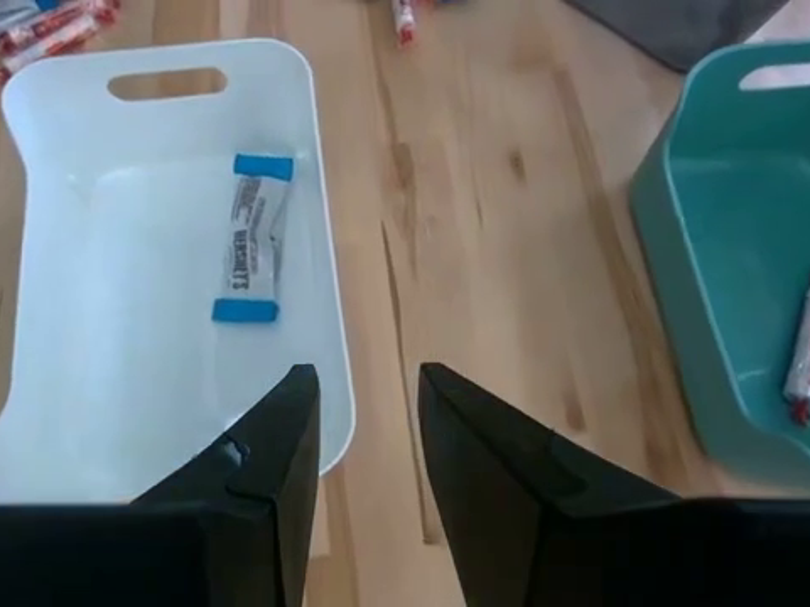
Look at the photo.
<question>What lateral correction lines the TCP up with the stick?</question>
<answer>right 22.8 centimetres</answer>
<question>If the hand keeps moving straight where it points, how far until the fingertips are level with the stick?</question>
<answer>15.0 centimetres</answer>
